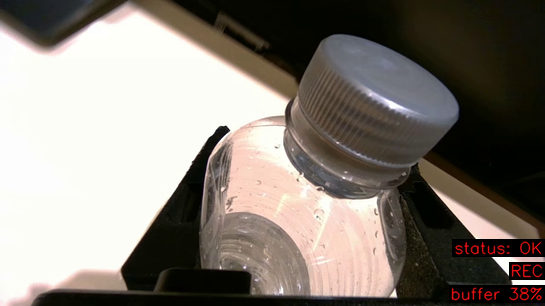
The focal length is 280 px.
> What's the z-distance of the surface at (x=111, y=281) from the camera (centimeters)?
around 16.1 cm
